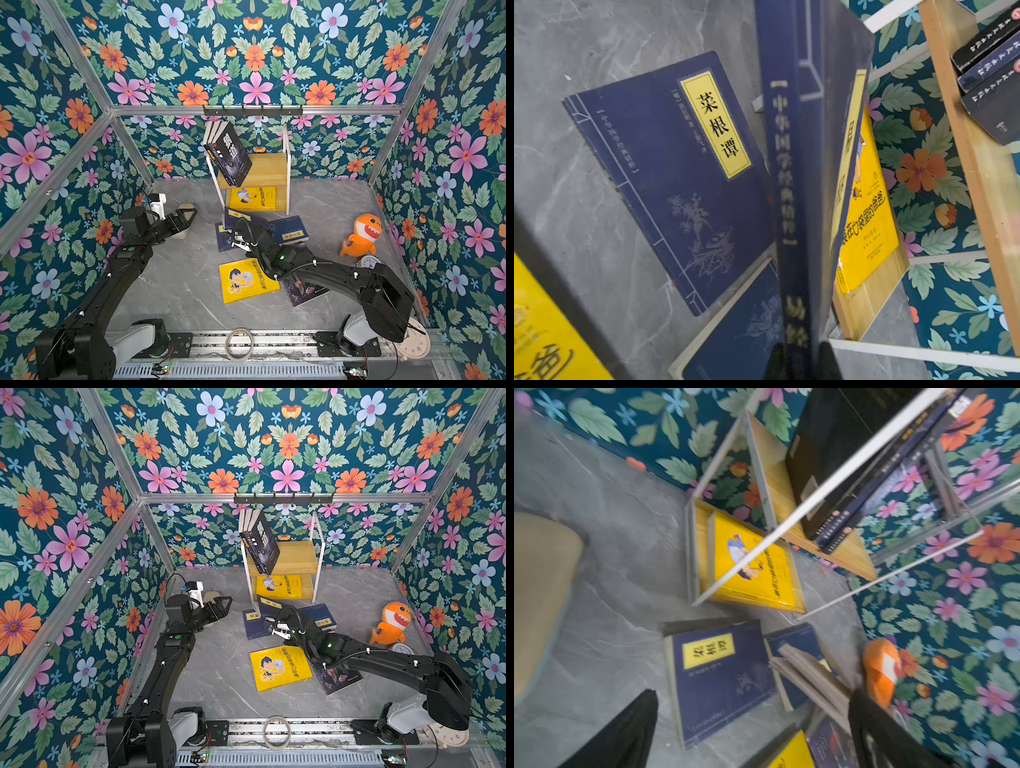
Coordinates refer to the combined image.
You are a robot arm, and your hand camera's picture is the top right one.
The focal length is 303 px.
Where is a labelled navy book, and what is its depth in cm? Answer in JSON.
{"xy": [669, 176], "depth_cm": 25.3}
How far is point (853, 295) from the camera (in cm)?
36.7
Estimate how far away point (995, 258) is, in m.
0.238
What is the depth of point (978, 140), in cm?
24.0
